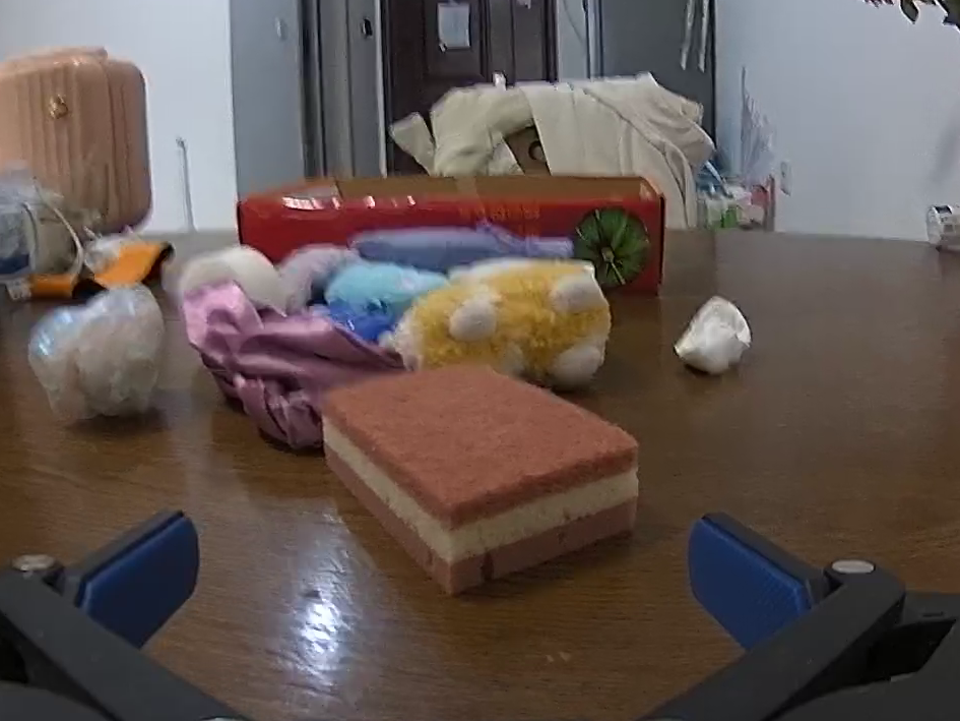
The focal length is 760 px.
How wide is the small white wad near [713, 335], so I know how far to open the claw? Tell me briefly. -> Around 3.4 cm across.
Who's closer to the camera, the layered sponge near [480, 472] or the yellow plush near [504, 318]? Tell me briefly. -> The layered sponge, it seems.
Checking: how far is the small white wad near [713, 335] from my camera right now? Answer in a sentence. -> It's about 36.6 cm away.
